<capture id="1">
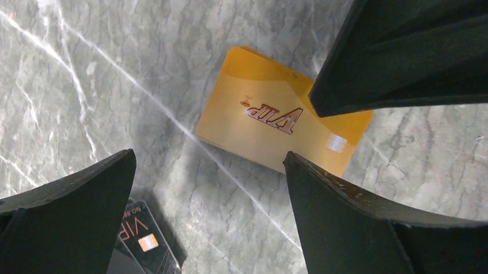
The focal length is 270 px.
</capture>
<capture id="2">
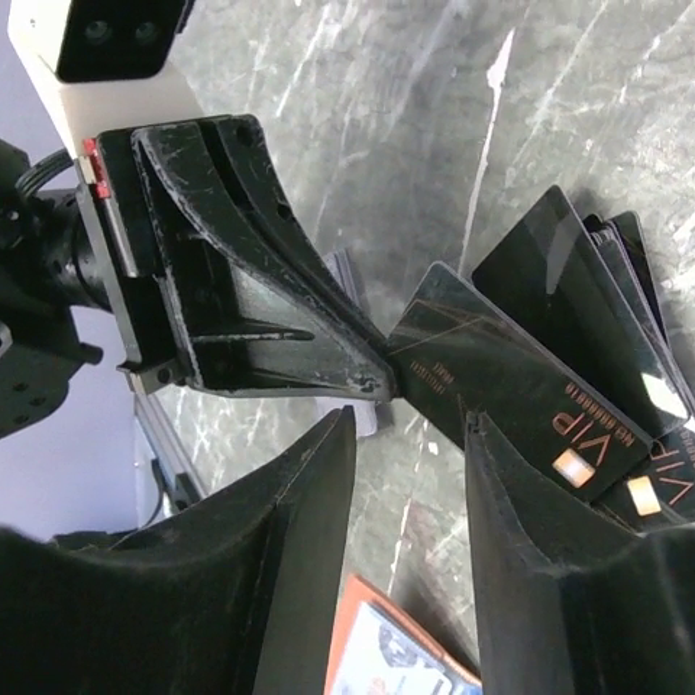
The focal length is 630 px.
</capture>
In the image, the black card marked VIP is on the right.
